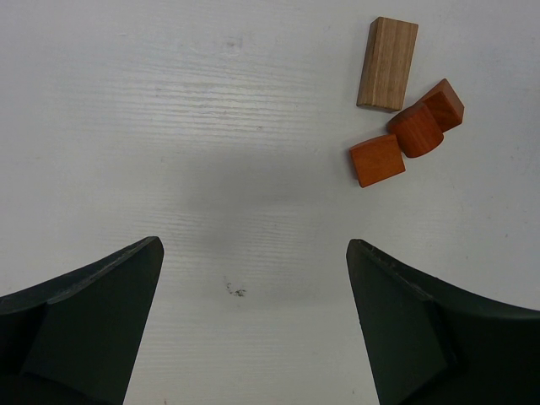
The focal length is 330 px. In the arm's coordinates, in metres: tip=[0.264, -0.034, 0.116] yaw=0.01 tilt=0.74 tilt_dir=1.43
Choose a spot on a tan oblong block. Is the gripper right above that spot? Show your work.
Tan oblong block: pixel (387, 63)
Going straight down, the gripper lands at: (240, 208)
Error right in the picture ≈ 0.102 m
Error up in the picture ≈ 0.105 m
Picture right, in the arm's axes = (cos(yaw), sin(yaw)) = (cos(0.01), sin(0.01)) = (1.000, 0.010)
Picture up, in the arm's axes = (-sin(yaw), cos(yaw)) = (-0.010, 1.000)
Move = error right * picture right + error up * picture up = 0.102 * (1.000, 0.010) + 0.105 * (-0.010, 1.000) = (0.101, 0.106) m
Goal = tip + move = (0.264, -0.034) + (0.101, 0.106) = (0.365, 0.072) m
Distance to move = sqrt(0.101^2 + 0.106^2) = 0.146 m
Lined up (within 0.02 m)? 0.146 >= 0.02, so no
